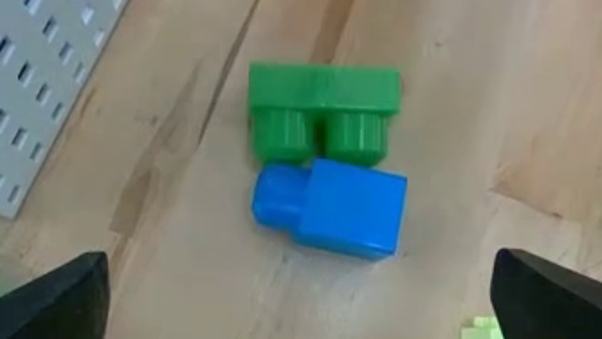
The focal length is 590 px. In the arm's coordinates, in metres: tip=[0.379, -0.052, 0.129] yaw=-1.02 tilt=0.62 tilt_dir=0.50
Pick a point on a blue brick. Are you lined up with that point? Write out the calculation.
Blue brick: at (330, 208)
Where the gripper would land if it went straight down: (267, 306)
Gap right in the picture ≈ 0.023 m
Gap up in the picture ≈ 0.036 m
Picture right, in the arm's axes = (cos(yaw), sin(yaw)) = (cos(-1.02), sin(-1.02)) = (0.523, -0.852)
Picture up, in the arm's axes = (-sin(yaw), cos(yaw)) = (0.852, 0.523)
Move = gap right · picture right + gap up · picture up = 0.023 · (0.523, -0.852) + 0.036 · (0.852, 0.523) = (0.043, -0.001) m
Target = tip + move = (0.379, -0.052) + (0.043, -0.001) = (0.422, -0.053) m
Length of the move = √(0.043² + (-0.001)²) = 0.043 m
Lined up (within 0.02 m)? 0.043 ≥ 0.02, so no
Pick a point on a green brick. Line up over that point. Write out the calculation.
Green brick: at (325, 112)
Where the gripper would land if it went straight down: (267, 306)
Gap right in the picture ≈ 0.024 m
Gap up in the picture ≈ 0.077 m
Picture right, in the arm's axes = (cos(yaw), sin(yaw)) = (cos(-1.02), sin(-1.02)) = (0.523, -0.852)
Picture up, in the arm's axes = (-sin(yaw), cos(yaw)) = (0.852, 0.523)
Move = gap right · picture right + gap up · picture up = 0.024 · (0.523, -0.852) + 0.077 · (0.852, 0.523) = (0.078, 0.020) m
Target = tip + move = (0.379, -0.052) + (0.078, 0.020) = (0.457, -0.032) m
Length of the move = √(0.078² + 0.020²) = 0.081 m
Lined up before the move (within 0.02 m)? 0.081 ≥ 0.02, so no
